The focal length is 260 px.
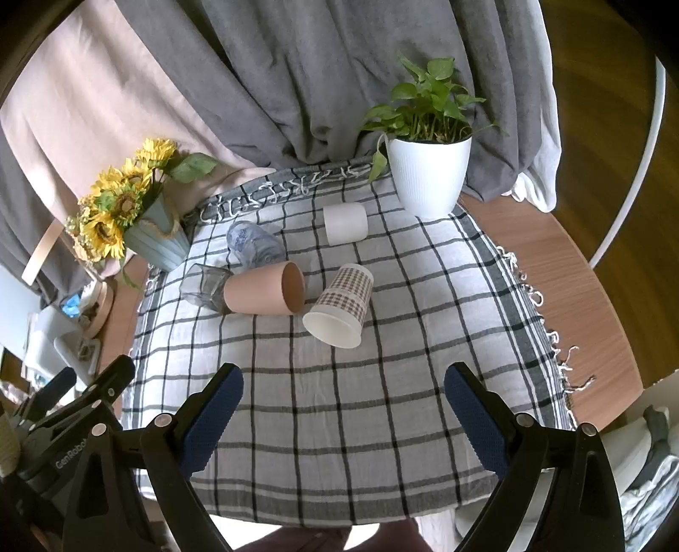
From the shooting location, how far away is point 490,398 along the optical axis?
0.077m

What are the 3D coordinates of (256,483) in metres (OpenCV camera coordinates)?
(-0.108, 0.237, 0.246)

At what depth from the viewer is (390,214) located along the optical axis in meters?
0.454

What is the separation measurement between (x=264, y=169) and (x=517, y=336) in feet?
1.969

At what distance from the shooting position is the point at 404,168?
359 mm

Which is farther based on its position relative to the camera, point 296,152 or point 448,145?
point 296,152

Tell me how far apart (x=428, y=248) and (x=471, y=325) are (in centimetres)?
14.3

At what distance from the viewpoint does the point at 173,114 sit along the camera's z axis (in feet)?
1.183

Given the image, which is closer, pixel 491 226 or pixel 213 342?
pixel 213 342

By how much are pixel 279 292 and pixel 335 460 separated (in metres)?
0.215

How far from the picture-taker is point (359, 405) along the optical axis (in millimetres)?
287

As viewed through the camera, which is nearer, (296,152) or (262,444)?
(262,444)

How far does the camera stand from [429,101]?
26.3 cm

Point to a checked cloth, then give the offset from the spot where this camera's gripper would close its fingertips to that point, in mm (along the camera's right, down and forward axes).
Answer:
(340,425), offset (-5, 119, 148)

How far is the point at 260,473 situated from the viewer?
253 millimetres

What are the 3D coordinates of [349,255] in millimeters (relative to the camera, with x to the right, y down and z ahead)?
(11, -58, 418)

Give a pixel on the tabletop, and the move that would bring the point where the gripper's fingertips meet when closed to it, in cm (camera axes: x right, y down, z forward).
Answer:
(565, 297), offset (34.5, -2.7, 17.0)

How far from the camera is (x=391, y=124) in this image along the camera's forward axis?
0.988 ft
